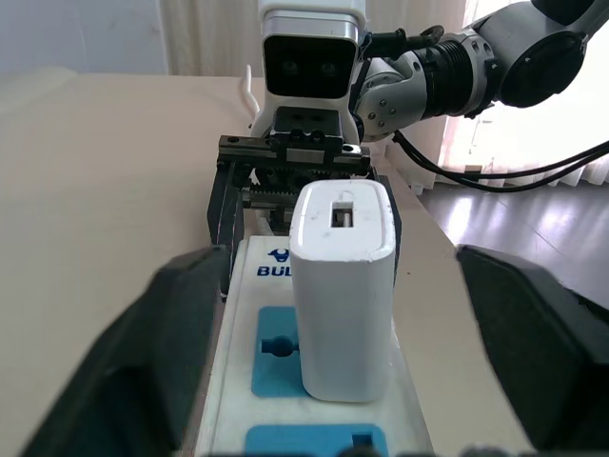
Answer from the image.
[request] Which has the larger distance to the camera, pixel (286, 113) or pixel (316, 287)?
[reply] Pixel (286, 113).
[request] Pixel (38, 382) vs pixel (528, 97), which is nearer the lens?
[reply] Pixel (38, 382).
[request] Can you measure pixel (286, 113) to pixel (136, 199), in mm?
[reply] 130 mm.
